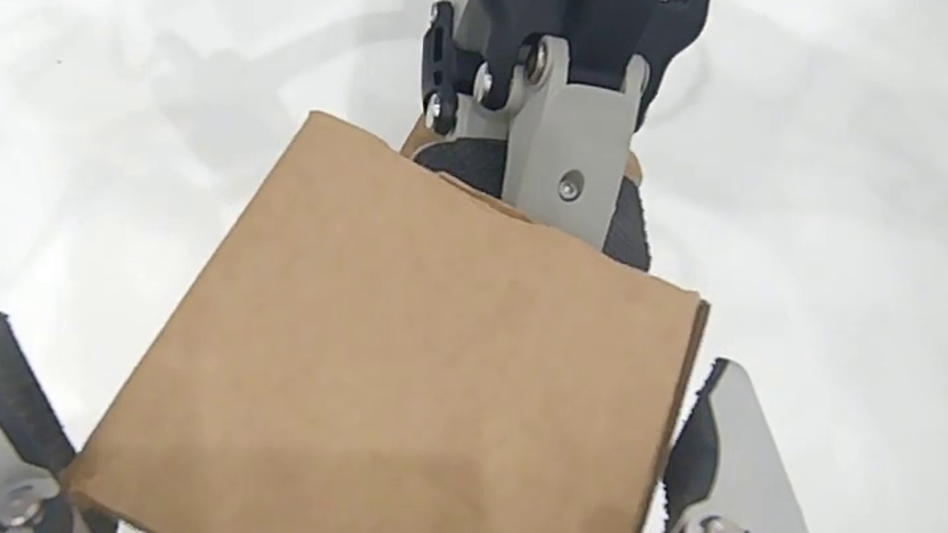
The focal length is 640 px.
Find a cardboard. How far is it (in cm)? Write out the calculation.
Location: (407, 409)
Opposite edges: (183, 302), (640, 527)
Size in the image = √((640 − 183)² + (527 − 302)²) = 509 px
True size ≈ 8.1 cm
Depth = focal length × true size ÷ size in the image = 640 × 8.1 ÷ 509 = 10.2 cm
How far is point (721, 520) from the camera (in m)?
0.087
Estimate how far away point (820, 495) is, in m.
0.189
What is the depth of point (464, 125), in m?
0.151
